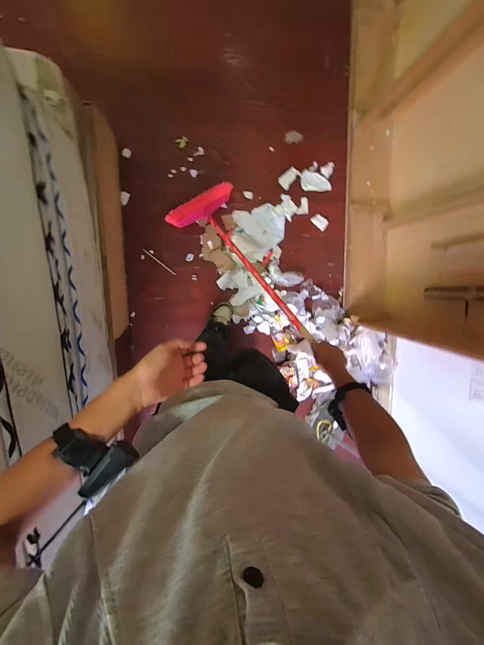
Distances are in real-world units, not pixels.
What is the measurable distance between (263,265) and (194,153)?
61.3 cm

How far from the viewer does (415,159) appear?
3.808 ft

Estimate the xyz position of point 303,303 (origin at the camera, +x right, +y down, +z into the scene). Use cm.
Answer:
(31.8, -9.9, 135.4)

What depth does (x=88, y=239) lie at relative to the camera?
80.5 cm

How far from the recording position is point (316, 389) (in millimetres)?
1435

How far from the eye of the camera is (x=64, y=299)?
66.1cm

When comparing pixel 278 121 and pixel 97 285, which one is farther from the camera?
pixel 278 121

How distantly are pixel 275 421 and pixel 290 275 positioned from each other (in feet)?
3.369

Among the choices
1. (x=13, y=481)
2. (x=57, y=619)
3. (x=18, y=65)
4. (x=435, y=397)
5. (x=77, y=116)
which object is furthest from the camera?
(x=435, y=397)

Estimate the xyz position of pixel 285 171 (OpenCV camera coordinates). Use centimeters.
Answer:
(21.0, -72.9, 125.7)

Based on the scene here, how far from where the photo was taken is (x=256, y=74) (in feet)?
4.089

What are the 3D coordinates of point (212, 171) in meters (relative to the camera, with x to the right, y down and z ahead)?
(-0.139, -0.713, 1.233)

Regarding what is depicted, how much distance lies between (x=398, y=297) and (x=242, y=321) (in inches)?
32.00

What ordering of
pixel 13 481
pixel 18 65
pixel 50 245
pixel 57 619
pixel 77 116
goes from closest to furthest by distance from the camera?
pixel 57 619, pixel 13 481, pixel 50 245, pixel 18 65, pixel 77 116

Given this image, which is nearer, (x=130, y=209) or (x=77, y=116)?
(x=77, y=116)

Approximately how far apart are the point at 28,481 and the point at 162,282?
105.6cm

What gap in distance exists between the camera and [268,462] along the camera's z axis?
11.70 inches

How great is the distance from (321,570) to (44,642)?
16.8cm

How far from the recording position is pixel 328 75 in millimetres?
1252

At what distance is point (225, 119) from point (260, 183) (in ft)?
1.070

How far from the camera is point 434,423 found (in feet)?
3.989

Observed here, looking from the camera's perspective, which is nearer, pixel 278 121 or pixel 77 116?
pixel 77 116

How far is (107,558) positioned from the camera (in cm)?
19.2
